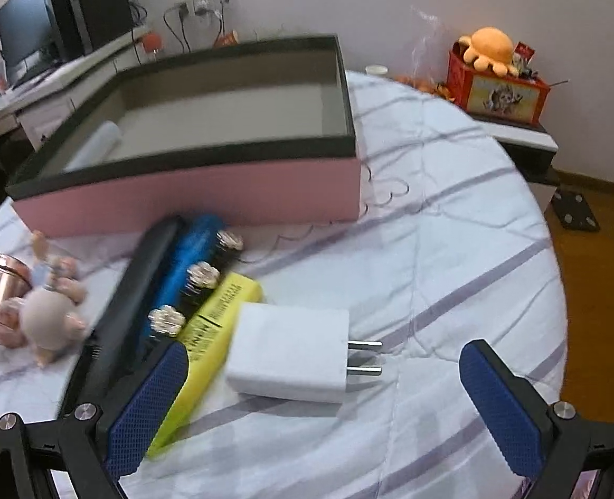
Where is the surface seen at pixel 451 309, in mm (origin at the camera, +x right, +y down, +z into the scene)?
(73, 31, 153)

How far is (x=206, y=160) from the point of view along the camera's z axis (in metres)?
0.17

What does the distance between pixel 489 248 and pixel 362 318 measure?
0.09m

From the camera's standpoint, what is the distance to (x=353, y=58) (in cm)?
102.0

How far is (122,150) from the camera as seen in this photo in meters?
0.28

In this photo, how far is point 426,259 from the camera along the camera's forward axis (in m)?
0.17

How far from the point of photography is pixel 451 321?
14.8 cm

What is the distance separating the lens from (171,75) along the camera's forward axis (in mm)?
331

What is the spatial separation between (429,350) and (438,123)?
0.716 feet

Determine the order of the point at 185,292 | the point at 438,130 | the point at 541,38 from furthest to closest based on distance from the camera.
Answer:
the point at 541,38, the point at 438,130, the point at 185,292

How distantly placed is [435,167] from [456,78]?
3.023 feet

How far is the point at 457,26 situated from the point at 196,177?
114.9cm

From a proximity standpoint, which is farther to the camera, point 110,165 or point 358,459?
point 110,165

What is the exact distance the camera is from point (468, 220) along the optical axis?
191 mm

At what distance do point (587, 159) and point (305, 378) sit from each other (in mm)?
1727

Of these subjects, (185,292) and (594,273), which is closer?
(185,292)

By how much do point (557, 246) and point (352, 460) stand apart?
1.33m

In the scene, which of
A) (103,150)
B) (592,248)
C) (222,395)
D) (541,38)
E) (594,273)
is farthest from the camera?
(592,248)

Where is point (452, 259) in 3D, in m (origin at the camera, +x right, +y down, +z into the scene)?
(0.082, 0.006, 0.172)

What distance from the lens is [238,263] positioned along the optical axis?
0.18m

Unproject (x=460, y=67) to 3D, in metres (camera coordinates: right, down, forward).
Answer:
(0.478, -0.577, 0.827)

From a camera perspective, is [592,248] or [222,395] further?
[592,248]

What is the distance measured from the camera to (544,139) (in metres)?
0.81
